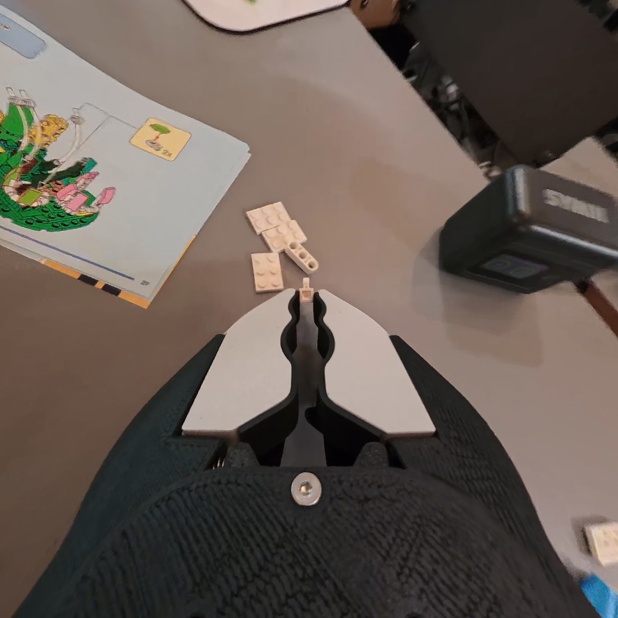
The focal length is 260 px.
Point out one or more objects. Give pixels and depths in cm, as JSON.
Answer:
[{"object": "grey table", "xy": [334, 134], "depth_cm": 20.5}, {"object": "black camera-like box", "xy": [535, 234], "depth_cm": 13.5}, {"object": "open instruction booklet", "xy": [117, 187], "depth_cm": 15.5}]

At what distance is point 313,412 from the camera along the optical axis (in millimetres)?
139

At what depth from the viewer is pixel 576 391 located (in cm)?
17.9

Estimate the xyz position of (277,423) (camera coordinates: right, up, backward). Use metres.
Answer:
(-0.009, -0.031, -0.070)

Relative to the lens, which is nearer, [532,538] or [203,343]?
[532,538]

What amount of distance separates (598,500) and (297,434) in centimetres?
19.1

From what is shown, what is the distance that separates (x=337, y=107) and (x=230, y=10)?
12.1 centimetres

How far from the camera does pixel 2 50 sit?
0.495 feet

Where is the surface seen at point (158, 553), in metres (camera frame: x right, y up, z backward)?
(-0.024, -0.040, -0.042)

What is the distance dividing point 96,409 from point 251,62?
26.7cm

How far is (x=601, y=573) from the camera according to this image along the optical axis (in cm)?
14.5

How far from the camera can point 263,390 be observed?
0.074m

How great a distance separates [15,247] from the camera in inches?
5.25

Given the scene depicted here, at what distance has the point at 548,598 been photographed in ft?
0.126

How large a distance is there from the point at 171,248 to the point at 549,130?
0.362 meters

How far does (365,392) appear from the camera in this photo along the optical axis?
74mm

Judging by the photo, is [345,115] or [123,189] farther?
[345,115]

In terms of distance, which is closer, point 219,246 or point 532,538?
point 532,538
